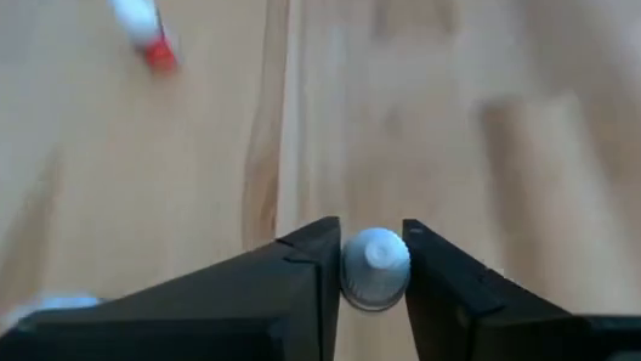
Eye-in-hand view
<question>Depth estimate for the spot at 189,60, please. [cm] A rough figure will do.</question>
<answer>20</answer>
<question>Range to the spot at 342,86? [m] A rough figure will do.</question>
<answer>0.18</answer>
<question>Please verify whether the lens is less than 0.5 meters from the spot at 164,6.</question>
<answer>yep</answer>
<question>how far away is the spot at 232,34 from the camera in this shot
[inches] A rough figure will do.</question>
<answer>8</answer>
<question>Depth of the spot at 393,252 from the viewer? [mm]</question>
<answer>85</answer>
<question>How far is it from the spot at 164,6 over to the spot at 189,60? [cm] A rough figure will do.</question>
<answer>4</answer>
